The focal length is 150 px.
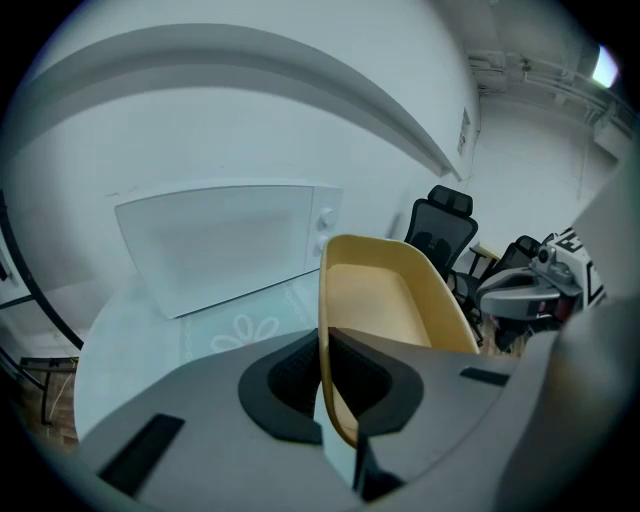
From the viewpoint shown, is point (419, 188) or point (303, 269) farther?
point (419, 188)

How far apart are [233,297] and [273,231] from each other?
0.18 meters

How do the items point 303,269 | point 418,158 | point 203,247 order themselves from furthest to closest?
point 418,158 > point 303,269 > point 203,247

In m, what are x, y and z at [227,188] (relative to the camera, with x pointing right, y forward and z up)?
(-0.146, 0.202, 0.104)

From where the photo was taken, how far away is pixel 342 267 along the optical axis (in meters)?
0.17

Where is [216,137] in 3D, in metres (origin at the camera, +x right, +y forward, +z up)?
(-0.359, 0.376, 0.404)

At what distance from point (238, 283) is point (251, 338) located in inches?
4.70

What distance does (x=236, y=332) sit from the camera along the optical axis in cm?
25.9

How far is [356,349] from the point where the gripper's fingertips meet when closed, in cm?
4.0

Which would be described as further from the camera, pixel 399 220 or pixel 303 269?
pixel 399 220

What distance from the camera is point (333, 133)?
0.60m

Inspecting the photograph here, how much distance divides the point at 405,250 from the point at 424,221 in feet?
3.83

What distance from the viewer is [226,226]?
0.23m

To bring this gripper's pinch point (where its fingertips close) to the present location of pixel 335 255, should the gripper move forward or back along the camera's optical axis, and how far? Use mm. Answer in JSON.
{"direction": "forward", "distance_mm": 57}

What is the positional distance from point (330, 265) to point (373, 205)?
0.99 m

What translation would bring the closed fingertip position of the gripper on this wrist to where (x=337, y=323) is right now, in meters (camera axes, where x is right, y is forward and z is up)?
(0.008, 0.027, -0.012)

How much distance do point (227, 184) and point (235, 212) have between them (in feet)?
0.16

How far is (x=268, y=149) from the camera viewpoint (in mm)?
498

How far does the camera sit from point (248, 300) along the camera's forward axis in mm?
331

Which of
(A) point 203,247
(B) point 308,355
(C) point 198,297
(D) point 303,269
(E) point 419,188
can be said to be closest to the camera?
(B) point 308,355

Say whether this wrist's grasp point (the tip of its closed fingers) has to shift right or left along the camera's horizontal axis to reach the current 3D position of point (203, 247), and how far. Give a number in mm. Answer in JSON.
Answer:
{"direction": "left", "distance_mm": 209}

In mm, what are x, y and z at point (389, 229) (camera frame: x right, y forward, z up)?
(625, 1304, 234)

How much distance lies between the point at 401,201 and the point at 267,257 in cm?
129.7

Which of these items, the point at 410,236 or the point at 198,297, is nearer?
the point at 198,297

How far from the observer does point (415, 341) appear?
129 mm

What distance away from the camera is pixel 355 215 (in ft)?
3.15

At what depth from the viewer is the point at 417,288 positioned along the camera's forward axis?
15.1 centimetres
